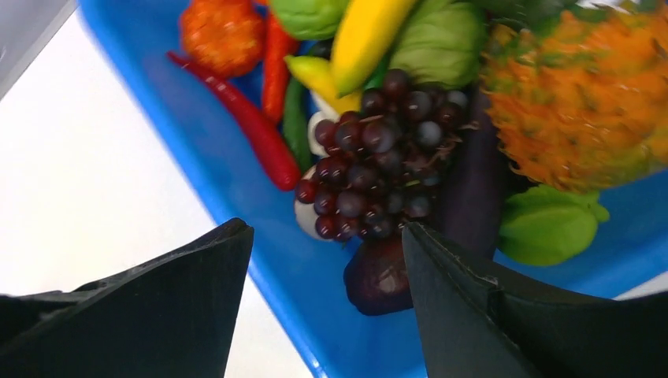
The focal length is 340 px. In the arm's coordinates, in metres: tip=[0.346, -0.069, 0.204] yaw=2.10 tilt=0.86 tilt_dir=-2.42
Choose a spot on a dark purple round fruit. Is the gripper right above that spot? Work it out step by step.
Dark purple round fruit: pixel (307, 185)
Where the gripper would land: (353, 210)
Gap right in the image ~ -0.040 m
Gap up in the image ~ 0.015 m
Image right, in the arm's axes = (cos(yaw), sin(yaw)) = (cos(2.10), sin(2.10)) = (-0.505, 0.863)
Image up, in the arm's axes = (-sin(yaw), cos(yaw)) = (-0.863, -0.505)
Move = gap right * image right + gap up * image up = -0.040 * (-0.505, 0.863) + 0.015 * (-0.863, -0.505) = (0.007, -0.042) m
Target = tip + move = (0.346, -0.069) + (0.007, -0.042) = (0.353, -0.111) m
Distance to move = sqrt(0.007**2 + (-0.042)**2) = 0.043 m
Lined up (within 0.02 m)? 0.043 >= 0.02, so no
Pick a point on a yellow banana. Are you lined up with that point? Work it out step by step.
Yellow banana: pixel (374, 17)
Where the gripper would land: (353, 210)
Gap right in the image ~ 0.013 m
Gap up in the image ~ 0.123 m
Image right, in the arm's axes = (cos(yaw), sin(yaw)) = (cos(2.10), sin(2.10)) = (-0.505, 0.863)
Image up, in the arm's axes = (-sin(yaw), cos(yaw)) = (-0.863, -0.505)
Move = gap right * image right + gap up * image up = 0.013 * (-0.505, 0.863) + 0.123 * (-0.863, -0.505) = (-0.113, -0.051) m
Target = tip + move = (0.346, -0.069) + (-0.113, -0.051) = (0.233, -0.120) m
Distance to move = sqrt((-0.113)**2 + (-0.051)**2) = 0.124 m
Lined up (within 0.02 m)? 0.124 >= 0.02, so no
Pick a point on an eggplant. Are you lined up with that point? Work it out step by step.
Eggplant: pixel (474, 190)
Where the gripper would land: (353, 210)
Gap right in the image ~ 0.080 m
Gap up in the image ~ 0.014 m
Image right, in the arm's axes = (cos(yaw), sin(yaw)) = (cos(2.10), sin(2.10)) = (-0.505, 0.863)
Image up, in the arm's axes = (-sin(yaw), cos(yaw)) = (-0.863, -0.505)
Move = gap right * image right + gap up * image up = 0.080 * (-0.505, 0.863) + 0.014 * (-0.863, -0.505) = (-0.052, 0.062) m
Target = tip + move = (0.346, -0.069) + (-0.052, 0.062) = (0.294, -0.007) m
Distance to move = sqrt((-0.052)**2 + 0.062**2) = 0.081 m
Lined up (within 0.02 m)? 0.081 >= 0.02, so no
